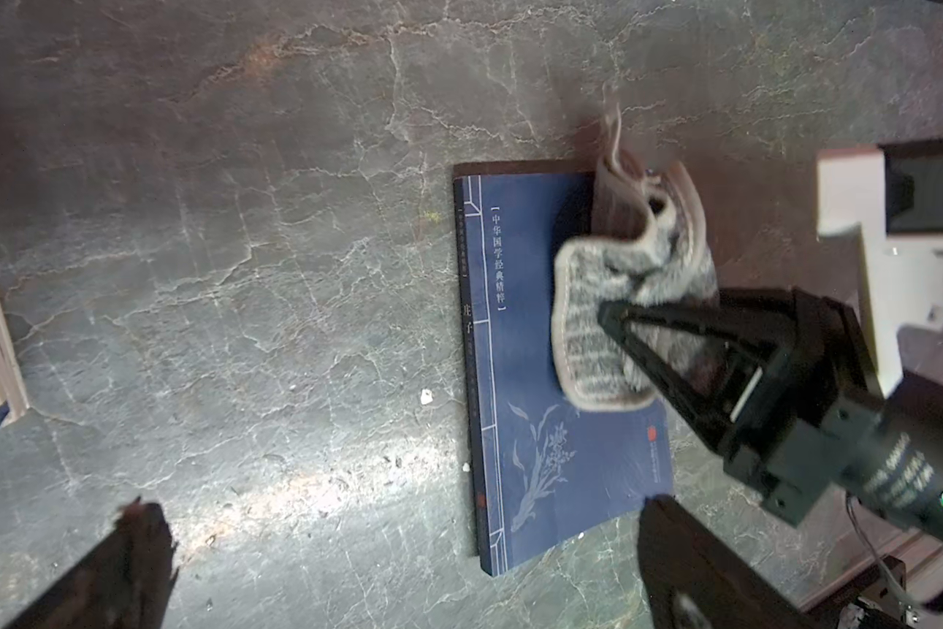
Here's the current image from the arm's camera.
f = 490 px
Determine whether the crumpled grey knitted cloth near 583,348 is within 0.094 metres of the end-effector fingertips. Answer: nope
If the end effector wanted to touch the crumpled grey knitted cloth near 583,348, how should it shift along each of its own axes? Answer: right by 9 centimetres / down by 8 centimetres / forward by 15 centimetres
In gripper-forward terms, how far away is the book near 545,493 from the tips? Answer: 12 centimetres
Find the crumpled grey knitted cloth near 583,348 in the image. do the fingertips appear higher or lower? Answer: lower
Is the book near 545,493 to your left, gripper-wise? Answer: nope
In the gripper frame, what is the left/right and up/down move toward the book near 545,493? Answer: right by 7 centimetres / down by 14 centimetres
